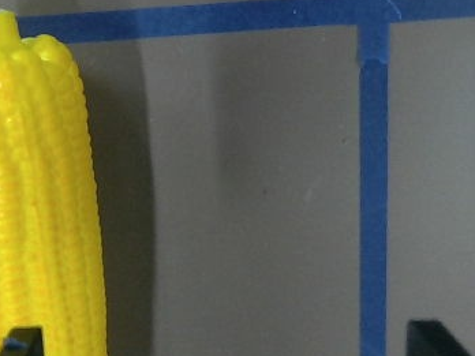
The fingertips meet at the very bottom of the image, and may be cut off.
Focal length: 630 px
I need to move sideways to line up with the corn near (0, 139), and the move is 58 mm to the left.
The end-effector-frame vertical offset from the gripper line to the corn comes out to 50 mm up.
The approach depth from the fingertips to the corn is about 13 mm.
